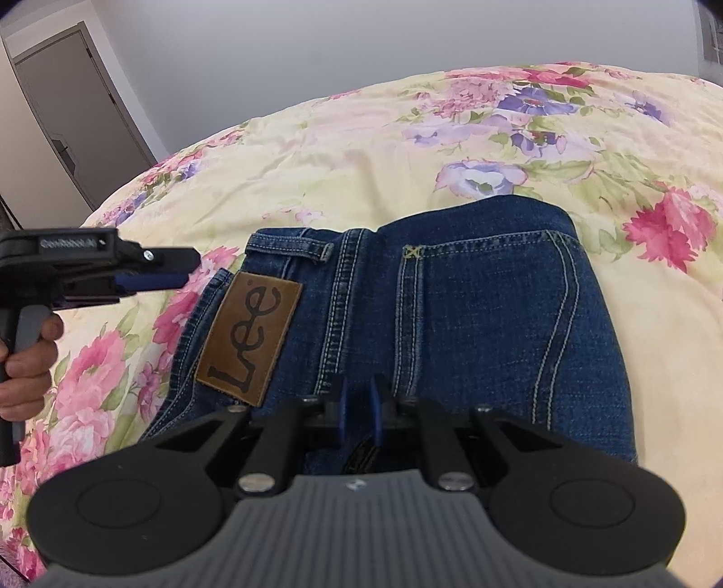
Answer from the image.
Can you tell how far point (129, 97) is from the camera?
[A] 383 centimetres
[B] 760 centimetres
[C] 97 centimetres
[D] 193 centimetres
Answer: D
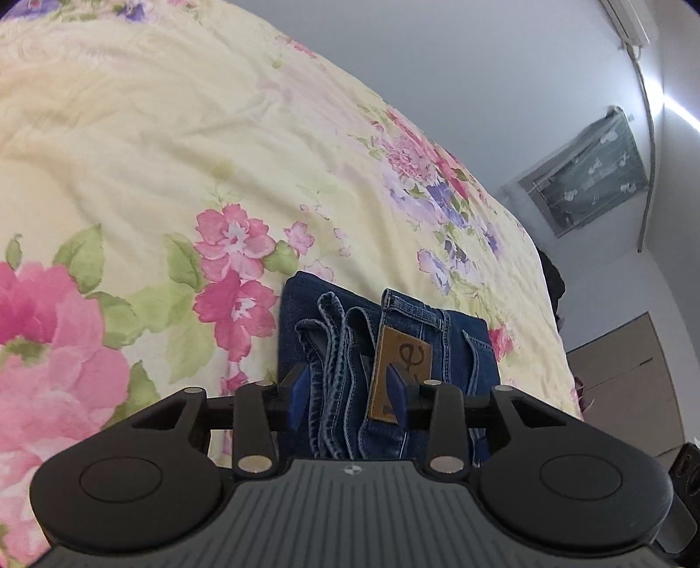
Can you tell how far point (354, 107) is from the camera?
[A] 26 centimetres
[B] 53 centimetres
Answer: B
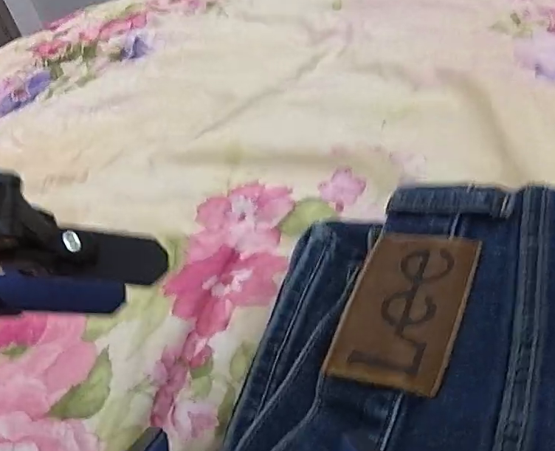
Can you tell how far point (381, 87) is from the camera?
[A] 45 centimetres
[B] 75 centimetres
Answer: A
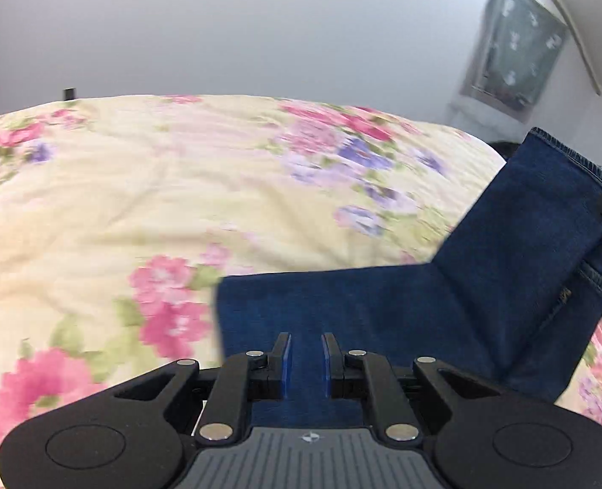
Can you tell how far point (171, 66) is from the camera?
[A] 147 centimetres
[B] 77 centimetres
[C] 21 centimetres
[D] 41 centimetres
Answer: A
